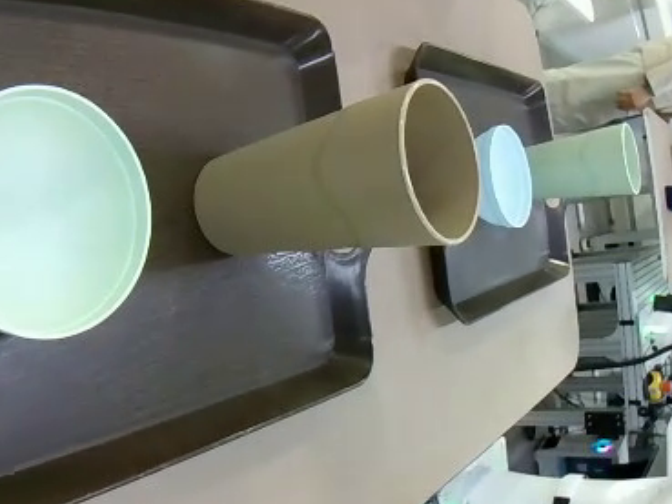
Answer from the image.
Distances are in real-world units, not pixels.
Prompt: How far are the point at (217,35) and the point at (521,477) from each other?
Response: About 818 mm apart.

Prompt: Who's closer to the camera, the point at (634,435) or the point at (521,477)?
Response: The point at (521,477), I think.

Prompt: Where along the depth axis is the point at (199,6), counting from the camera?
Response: It's roughly 416 mm from the lens.

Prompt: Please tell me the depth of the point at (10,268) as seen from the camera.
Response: 292 mm.

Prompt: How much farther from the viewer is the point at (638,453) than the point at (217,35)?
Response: 2085 mm, approximately.

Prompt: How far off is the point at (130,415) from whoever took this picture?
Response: Roughly 362 mm.

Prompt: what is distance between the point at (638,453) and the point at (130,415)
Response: roughly 2704 mm

